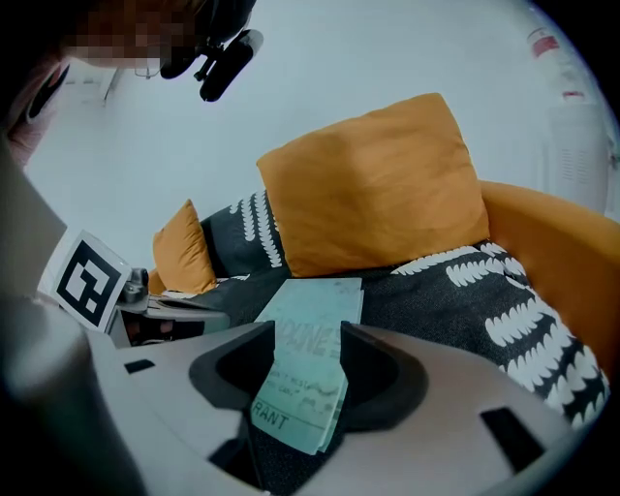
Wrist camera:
With the spot at x=363, y=277 set to zero depth, the spot at x=185, y=171 sits at 24.0 centimetres.
The spot at x=299, y=182 sits 29.9 centimetres from the camera.
The z-distance from the camera to the spot at x=317, y=225 is 30.7 centimetres.
Seen from the camera, the spot at x=286, y=170 lies further off than the spot at x=376, y=229 by about 4.4 centimetres.
The distance from the spot at x=317, y=225 to the spot at x=299, y=182 is 10.0 centimetres.
Measured from the camera, the spot at x=412, y=318 is 16.8 centimetres away.
The spot at x=363, y=277 and the spot at x=412, y=318 sit about 13.3 centimetres from each other.
